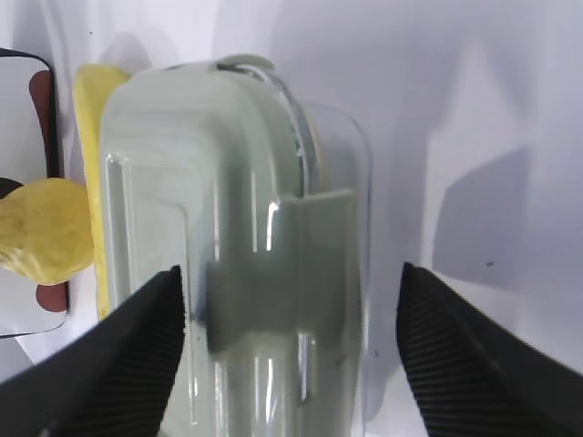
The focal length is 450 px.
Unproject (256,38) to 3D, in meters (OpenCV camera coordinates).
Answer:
(-0.015, -0.067, 0.185)

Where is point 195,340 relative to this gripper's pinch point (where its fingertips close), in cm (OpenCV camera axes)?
(-2.5, 1.2, 0.1)

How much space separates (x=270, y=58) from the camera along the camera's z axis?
0.591ft

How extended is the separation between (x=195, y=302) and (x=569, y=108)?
10.5 cm

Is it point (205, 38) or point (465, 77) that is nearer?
point (465, 77)

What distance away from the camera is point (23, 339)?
1.927 ft

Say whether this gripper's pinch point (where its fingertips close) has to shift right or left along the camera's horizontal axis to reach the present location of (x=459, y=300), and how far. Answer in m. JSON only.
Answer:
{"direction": "right", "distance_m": 0.037}

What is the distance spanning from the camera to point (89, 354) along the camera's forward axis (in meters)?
0.08

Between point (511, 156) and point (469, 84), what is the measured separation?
0.075 feet

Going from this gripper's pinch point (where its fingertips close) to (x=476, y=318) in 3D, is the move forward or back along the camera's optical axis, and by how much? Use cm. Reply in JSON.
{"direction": "back", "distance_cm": 3.1}

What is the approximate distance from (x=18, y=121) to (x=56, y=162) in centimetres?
4.5

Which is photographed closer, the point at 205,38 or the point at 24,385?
the point at 24,385

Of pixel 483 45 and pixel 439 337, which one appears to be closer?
pixel 439 337

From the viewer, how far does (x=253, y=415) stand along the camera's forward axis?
11.6 cm

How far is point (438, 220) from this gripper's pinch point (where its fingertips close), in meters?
0.05

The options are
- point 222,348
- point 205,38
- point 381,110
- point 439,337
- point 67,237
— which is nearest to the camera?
point 439,337

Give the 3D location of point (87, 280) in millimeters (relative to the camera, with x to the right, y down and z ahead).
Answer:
(-169, 65, 371)

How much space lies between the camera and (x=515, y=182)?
118 millimetres

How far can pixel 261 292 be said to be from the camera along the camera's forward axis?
0.11 meters

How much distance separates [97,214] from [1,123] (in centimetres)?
18.4

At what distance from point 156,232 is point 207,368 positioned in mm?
40

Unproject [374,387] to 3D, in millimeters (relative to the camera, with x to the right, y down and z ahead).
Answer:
(30, 68, 163)

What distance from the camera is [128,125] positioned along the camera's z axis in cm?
12.7

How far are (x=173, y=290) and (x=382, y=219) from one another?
0.07 meters

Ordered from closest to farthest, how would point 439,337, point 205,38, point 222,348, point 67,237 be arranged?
1. point 439,337
2. point 222,348
3. point 205,38
4. point 67,237

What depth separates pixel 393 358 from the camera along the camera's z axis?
15.5 cm

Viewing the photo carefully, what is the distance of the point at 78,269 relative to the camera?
324 mm
